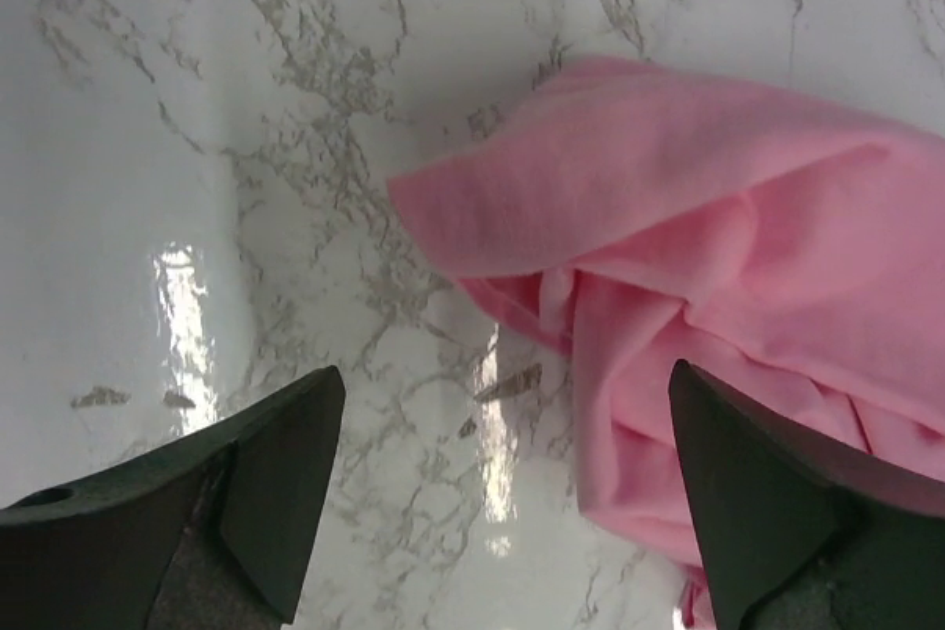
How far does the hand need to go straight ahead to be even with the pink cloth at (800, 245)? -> To be level with the pink cloth at (800, 245), the gripper must still advance 2.2 inches.
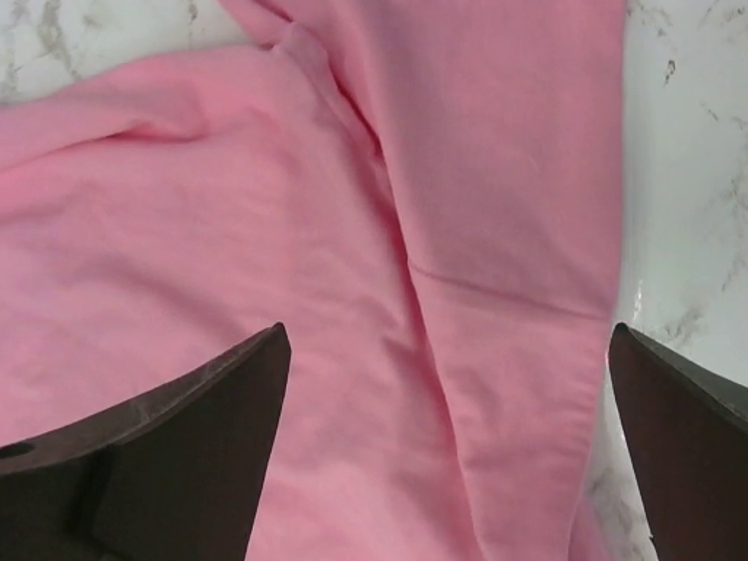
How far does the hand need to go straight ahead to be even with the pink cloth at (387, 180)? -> To be level with the pink cloth at (387, 180), the gripper must still advance 3.9 inches.
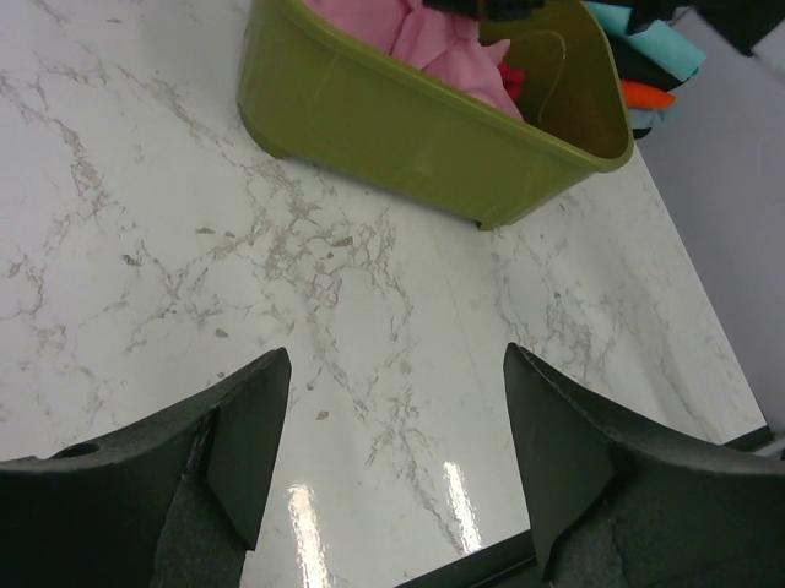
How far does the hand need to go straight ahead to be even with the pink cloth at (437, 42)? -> To be level with the pink cloth at (437, 42), the gripper must still advance 15.6 inches.
